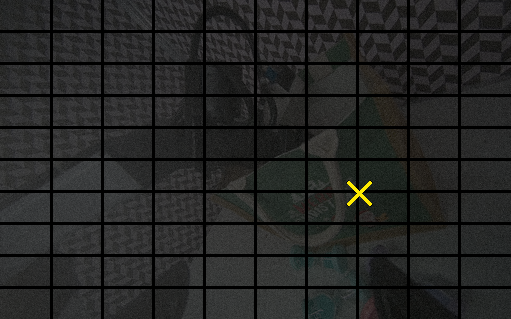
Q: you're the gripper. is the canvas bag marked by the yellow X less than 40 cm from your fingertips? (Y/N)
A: Y
